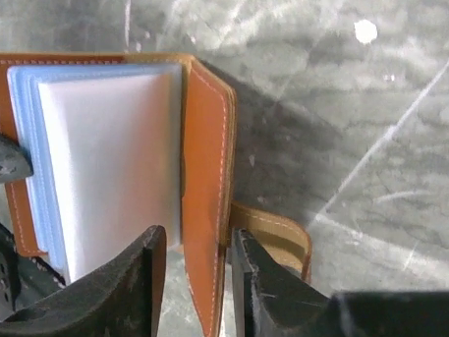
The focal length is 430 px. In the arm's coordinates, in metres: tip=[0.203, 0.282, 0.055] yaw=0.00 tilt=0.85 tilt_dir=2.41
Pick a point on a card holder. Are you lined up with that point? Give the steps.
Card holder: pixel (214, 214)
Spot straight below the gripper: (215, 227)
Offset right in the image ≈ -0.002 m
Offset up in the image ≈ 0.004 m
Image right, in the arm's axes = (cos(yaw), sin(yaw)) = (cos(0.00), sin(0.00)) = (1.000, 0.000)
Image up, in the arm's axes = (-sin(yaw), cos(yaw)) = (0.000, 1.000)
Move = offset right × image right + offset up × image up = -0.002 × (1.000, 0.000) + 0.004 × (0.000, 1.000) = (-0.002, 0.004) m
New position = tip + move = (0.203, 0.282) + (-0.002, 0.004) = (0.201, 0.286) m
Length of the move = √((-0.002)² + 0.004²) = 0.004 m
Lined up (within 0.02 m)? 0.004 < 0.02, so yes
